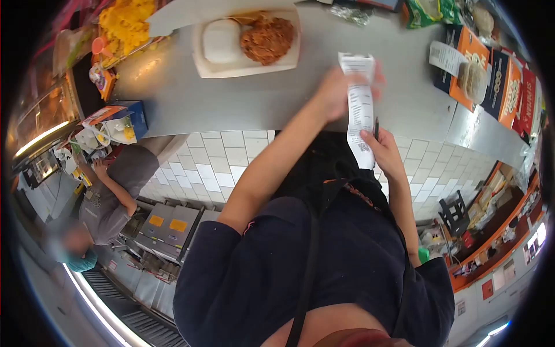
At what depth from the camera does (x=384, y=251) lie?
181 mm

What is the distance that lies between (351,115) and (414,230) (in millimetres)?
273

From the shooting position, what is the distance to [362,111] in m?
0.288

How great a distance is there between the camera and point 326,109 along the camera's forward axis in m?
0.275

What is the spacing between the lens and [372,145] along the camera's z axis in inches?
12.02

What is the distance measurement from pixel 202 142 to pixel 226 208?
138.3cm

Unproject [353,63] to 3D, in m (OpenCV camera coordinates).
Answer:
(0.113, -0.167, 0.227)

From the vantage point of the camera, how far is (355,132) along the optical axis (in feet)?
1.020

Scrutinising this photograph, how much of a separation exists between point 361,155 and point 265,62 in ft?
0.800

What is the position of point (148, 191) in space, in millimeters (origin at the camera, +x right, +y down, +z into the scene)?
(-2079, 331, 2182)

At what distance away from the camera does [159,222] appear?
6.261 feet

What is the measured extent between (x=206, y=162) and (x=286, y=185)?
148.0 centimetres

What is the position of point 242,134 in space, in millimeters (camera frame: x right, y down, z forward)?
(-314, -283, 1392)

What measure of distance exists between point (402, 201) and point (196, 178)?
1974 mm

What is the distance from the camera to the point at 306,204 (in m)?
0.241

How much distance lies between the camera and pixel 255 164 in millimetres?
322

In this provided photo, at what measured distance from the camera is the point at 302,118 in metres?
0.283
